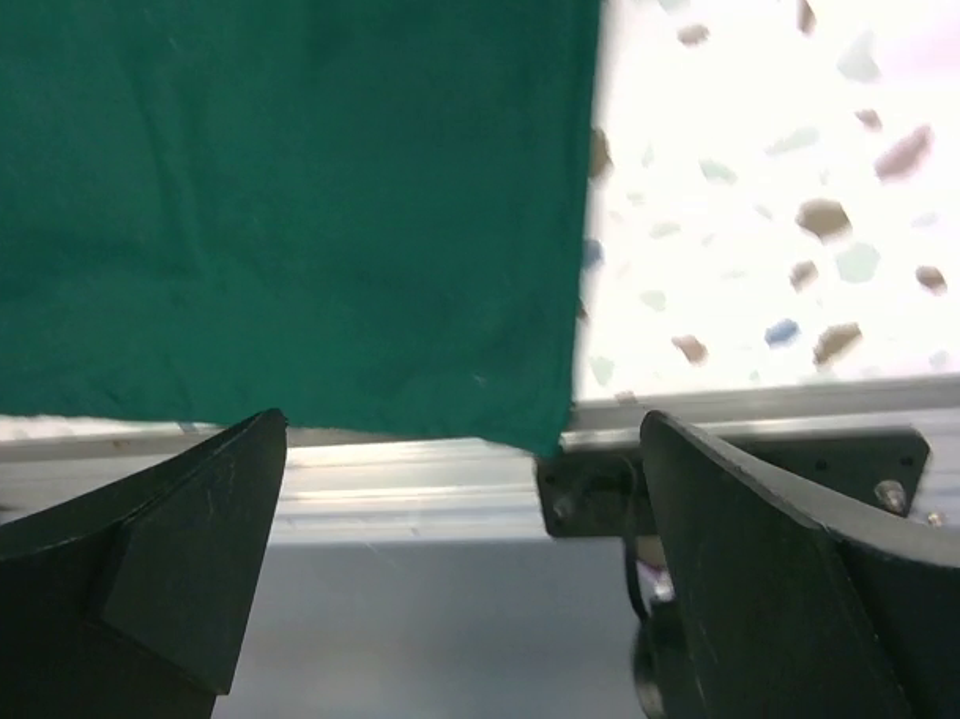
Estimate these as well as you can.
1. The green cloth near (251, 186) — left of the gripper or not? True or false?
true
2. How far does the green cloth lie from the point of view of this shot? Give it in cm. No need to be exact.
27 cm
